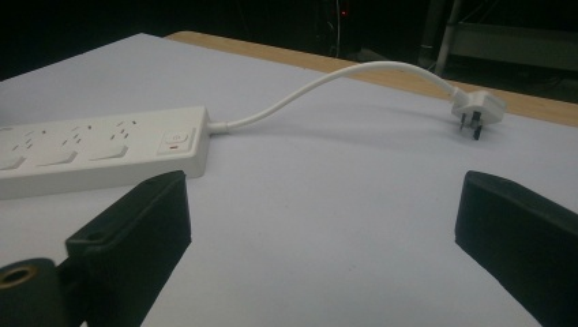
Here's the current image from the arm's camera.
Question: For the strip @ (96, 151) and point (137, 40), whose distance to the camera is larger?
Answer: point (137, 40)

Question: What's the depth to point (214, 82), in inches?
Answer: 16.5

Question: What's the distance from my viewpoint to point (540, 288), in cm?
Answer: 6.8

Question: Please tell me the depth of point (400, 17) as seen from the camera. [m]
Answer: 1.825

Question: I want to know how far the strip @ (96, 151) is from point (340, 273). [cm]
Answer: 23.1

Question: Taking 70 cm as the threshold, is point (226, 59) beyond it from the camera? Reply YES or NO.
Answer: NO

